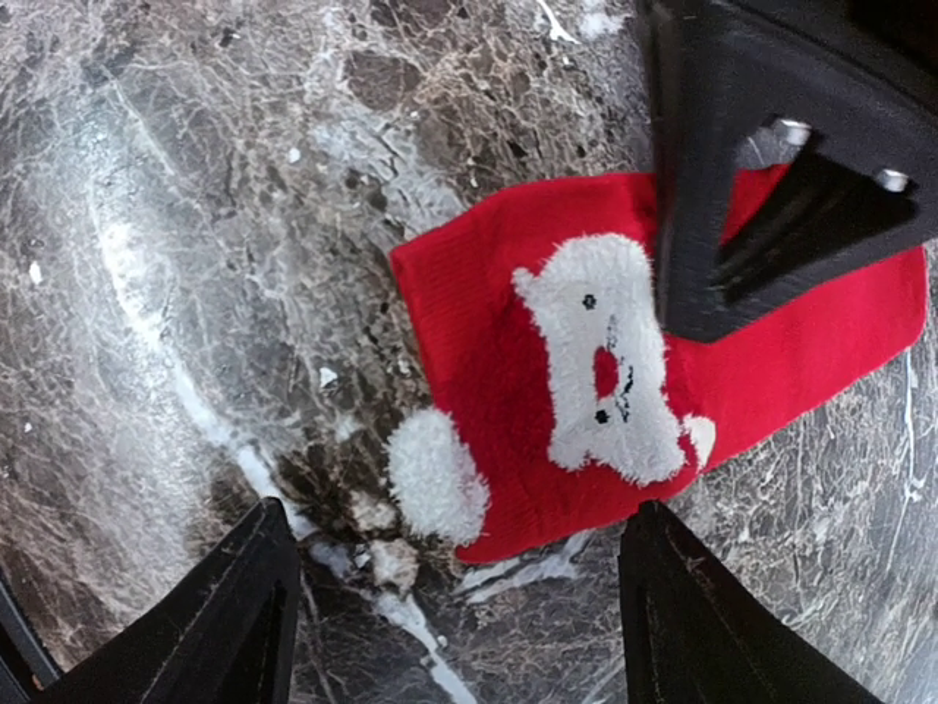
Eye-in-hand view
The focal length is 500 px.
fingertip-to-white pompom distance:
2.1 centimetres.
